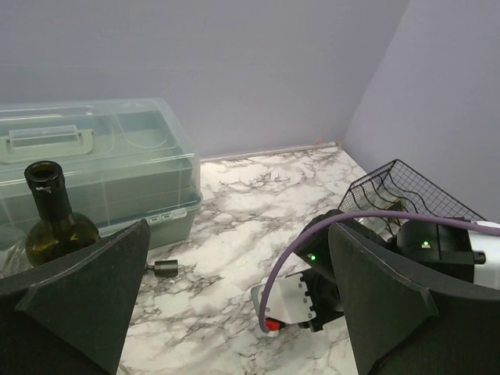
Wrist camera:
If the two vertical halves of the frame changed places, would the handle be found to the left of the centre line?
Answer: No
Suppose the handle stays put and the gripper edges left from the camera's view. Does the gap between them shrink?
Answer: Yes
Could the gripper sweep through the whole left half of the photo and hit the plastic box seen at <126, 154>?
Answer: Yes
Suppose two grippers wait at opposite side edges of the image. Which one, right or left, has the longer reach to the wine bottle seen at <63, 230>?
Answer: Right
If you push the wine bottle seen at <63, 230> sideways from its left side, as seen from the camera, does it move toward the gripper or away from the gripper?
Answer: Toward the gripper
